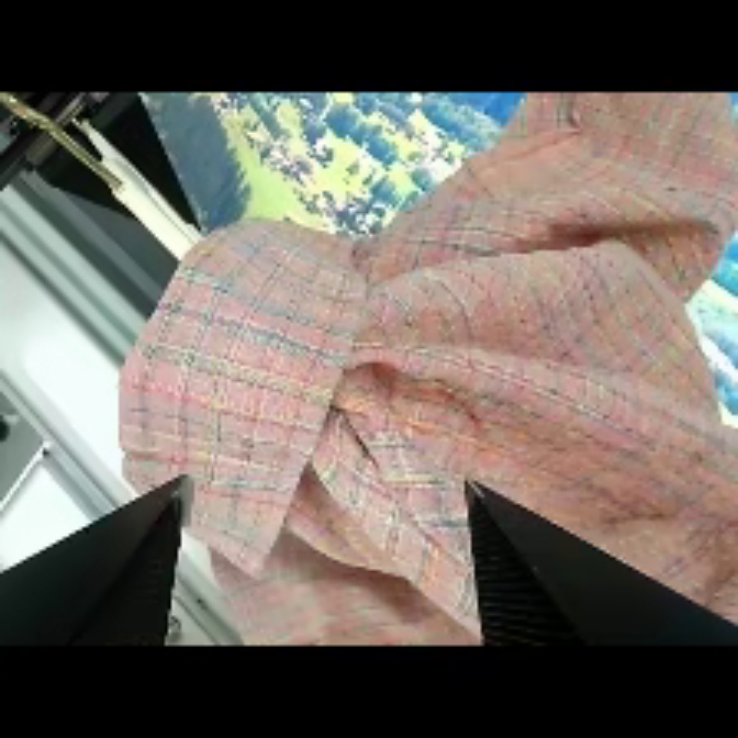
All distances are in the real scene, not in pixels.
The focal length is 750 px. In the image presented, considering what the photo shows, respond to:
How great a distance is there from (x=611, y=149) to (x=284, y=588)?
322mm

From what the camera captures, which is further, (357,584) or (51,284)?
(51,284)

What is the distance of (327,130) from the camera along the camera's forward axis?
1.703 feet

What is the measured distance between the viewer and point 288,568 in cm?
46.6

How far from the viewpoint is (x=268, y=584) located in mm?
468

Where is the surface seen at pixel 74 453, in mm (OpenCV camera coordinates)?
(-198, 35, 608)

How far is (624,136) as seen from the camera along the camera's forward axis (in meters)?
0.44

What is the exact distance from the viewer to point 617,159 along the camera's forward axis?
427mm

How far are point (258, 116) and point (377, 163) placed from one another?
0.332 ft

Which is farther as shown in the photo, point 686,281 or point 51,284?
point 51,284

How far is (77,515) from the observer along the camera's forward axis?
60.8 cm

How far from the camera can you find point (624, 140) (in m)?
0.44

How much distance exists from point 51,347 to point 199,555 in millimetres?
217

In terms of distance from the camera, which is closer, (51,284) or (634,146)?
(634,146)

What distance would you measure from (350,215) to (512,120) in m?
0.12

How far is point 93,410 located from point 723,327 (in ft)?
1.46

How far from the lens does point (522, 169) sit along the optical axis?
43.8cm

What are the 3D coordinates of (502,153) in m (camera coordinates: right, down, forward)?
(0.109, -0.153, 0.451)

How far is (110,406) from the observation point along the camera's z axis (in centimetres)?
59.6

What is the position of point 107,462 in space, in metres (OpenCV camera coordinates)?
(-0.168, 0.042, 0.597)

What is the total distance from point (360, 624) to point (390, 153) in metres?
0.30
